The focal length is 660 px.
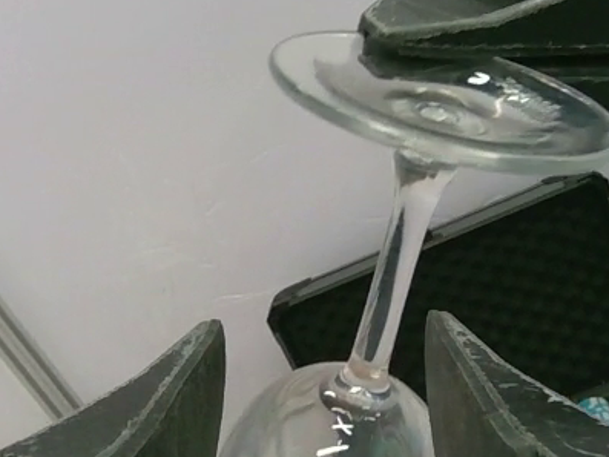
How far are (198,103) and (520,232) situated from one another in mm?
320

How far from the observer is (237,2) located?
23.10 inches

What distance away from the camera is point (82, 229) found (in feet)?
2.35

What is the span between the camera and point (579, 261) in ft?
1.92

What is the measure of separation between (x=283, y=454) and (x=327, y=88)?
0.313ft

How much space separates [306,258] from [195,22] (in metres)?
0.25

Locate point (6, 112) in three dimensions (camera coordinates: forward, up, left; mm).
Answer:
(668, 114, 292)

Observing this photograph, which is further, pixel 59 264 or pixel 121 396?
pixel 59 264

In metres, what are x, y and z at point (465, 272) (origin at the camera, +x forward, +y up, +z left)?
(0.598, -0.040, -0.148)

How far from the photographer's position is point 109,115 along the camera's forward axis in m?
0.65

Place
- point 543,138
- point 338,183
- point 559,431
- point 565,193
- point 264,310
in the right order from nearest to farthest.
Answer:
point 559,431 → point 543,138 → point 565,193 → point 338,183 → point 264,310

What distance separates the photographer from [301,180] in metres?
0.65

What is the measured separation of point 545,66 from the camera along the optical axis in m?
0.17

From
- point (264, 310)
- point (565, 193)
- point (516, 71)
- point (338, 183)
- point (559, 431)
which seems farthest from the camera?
point (264, 310)

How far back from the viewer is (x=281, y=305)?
620mm

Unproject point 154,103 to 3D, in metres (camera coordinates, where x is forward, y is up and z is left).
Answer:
(0.640, 0.118, 0.142)

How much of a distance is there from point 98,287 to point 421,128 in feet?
2.26

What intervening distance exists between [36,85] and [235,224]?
0.23 meters

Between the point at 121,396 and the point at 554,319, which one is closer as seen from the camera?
the point at 121,396

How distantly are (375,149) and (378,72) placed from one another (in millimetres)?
498

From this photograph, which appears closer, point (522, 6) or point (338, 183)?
point (522, 6)

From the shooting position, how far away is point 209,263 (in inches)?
28.05

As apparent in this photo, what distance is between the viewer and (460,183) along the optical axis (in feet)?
2.05
